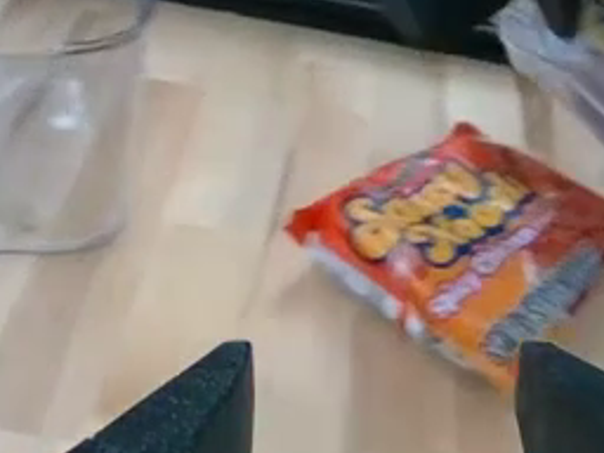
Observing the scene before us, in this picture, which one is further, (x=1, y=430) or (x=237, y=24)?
(x=237, y=24)

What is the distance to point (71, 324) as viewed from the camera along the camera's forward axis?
298mm

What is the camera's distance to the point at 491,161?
346 millimetres

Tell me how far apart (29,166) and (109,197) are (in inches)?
1.68

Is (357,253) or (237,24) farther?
(237,24)

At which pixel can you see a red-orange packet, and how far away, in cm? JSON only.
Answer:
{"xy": [465, 246], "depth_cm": 30.3}

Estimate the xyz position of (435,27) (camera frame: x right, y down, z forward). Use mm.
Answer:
(39, -58, 223)

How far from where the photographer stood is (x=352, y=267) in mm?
309

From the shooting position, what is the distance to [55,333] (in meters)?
0.294

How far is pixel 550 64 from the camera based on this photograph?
1.025 ft

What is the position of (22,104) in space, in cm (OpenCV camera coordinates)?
(-14.0, -6.1, 38.8)

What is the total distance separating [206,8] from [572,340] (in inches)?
11.66

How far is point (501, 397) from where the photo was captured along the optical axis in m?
0.298

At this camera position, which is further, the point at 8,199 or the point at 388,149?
the point at 388,149

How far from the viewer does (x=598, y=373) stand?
9.3cm

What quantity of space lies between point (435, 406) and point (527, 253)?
0.070 m

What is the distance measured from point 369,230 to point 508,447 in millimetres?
99

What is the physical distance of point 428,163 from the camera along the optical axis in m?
0.347
